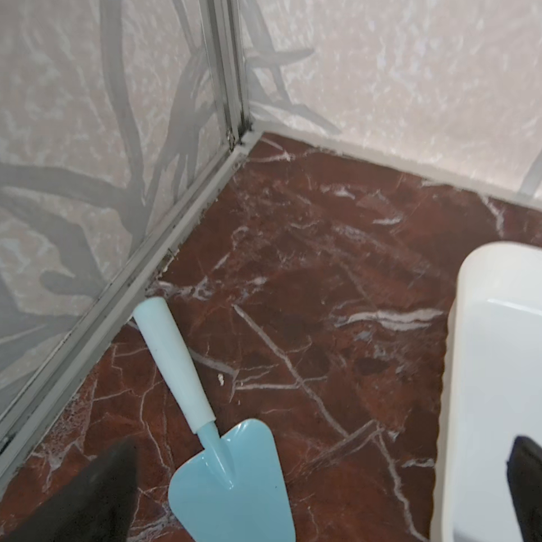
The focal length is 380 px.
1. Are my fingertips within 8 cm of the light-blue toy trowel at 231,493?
no
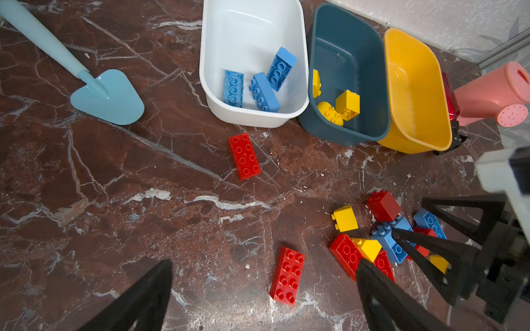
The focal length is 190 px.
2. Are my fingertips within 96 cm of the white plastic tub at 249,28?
yes
